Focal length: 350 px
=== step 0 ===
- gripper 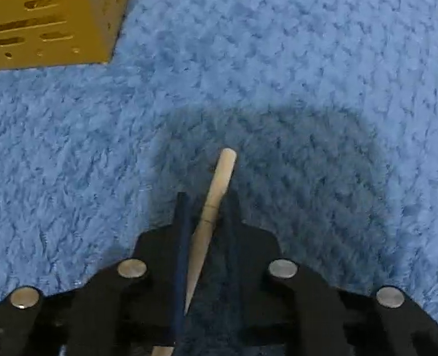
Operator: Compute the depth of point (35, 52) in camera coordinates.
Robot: 16.2 centimetres.
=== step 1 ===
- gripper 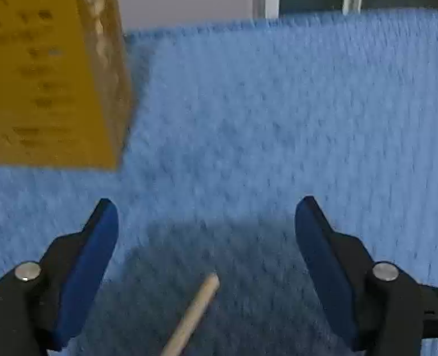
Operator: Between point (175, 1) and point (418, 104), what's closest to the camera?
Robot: Point (418, 104).
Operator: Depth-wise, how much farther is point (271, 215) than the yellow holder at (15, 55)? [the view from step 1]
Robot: 4.2 centimetres.
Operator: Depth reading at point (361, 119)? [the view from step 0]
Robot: 14.9 centimetres.
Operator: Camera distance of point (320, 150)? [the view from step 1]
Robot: 22.6 centimetres.
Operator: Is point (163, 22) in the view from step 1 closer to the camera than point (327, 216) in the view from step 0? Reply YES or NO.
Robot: NO.
